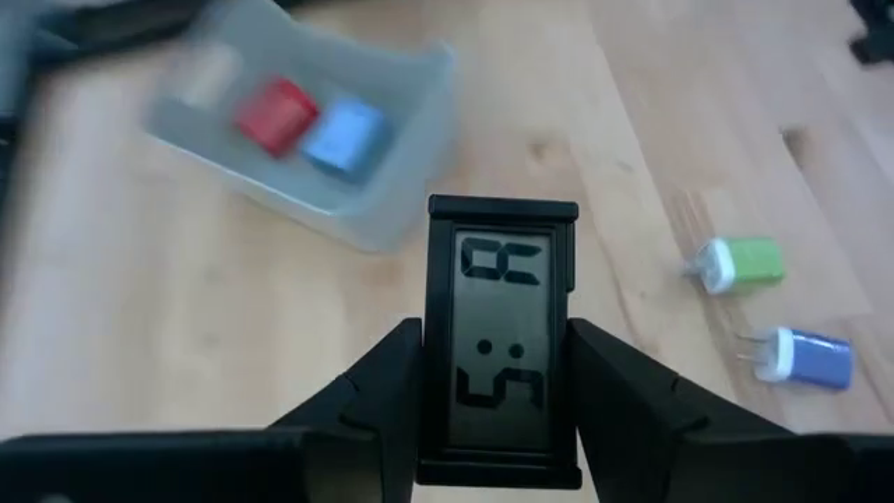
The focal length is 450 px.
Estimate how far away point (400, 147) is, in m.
0.262
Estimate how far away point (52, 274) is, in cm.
36.0
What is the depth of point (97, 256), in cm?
35.9
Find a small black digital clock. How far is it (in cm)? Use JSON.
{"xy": [502, 340], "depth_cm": 9.9}
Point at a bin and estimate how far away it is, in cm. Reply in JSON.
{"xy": [379, 197], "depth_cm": 26.7}
